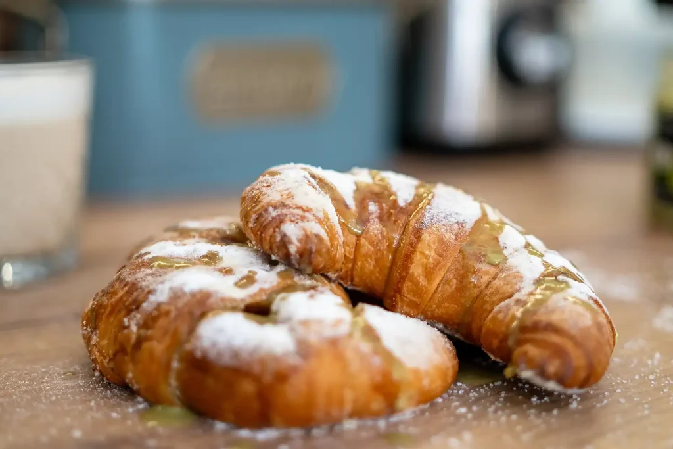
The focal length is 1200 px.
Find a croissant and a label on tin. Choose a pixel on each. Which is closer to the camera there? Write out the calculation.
Croissant: pixel (254, 335), depth ≈ 36.1 cm
Label on tin: pixel (259, 80), depth ≈ 75.2 cm
Depths: 36.1 < 75.2
Closer: croissant
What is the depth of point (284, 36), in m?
0.763
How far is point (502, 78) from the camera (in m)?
0.888
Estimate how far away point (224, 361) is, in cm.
35.8
